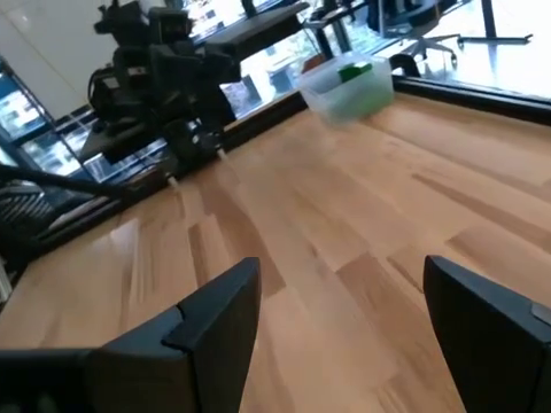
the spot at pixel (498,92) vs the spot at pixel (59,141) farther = The spot at pixel (59,141)
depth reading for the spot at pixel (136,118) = 68.9 centimetres
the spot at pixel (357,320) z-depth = 28.6 centimetres
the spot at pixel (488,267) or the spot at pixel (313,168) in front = The spot at pixel (488,267)
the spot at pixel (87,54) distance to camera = 292.0 centimetres
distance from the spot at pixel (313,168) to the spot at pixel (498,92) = 26.0 centimetres
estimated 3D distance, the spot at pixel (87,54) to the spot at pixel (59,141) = 83.3 centimetres
